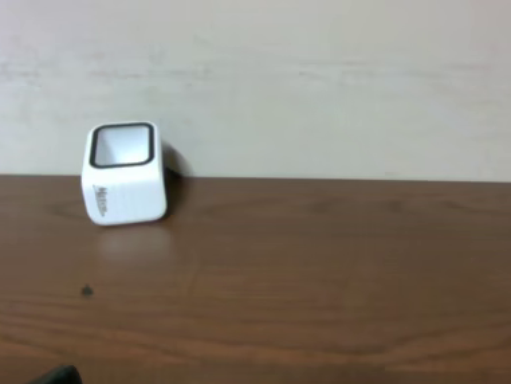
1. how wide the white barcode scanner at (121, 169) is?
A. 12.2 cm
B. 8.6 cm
B.
